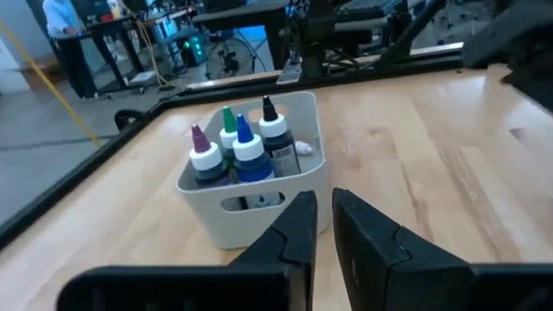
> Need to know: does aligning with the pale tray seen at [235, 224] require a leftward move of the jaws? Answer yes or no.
yes
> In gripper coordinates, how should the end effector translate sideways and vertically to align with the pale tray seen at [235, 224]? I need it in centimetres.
left by 6.3 cm, down by 11.2 cm
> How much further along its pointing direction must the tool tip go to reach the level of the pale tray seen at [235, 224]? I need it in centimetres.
14.6 cm
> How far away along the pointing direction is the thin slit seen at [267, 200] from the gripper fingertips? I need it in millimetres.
165 mm
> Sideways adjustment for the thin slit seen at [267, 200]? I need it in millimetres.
left by 34 mm
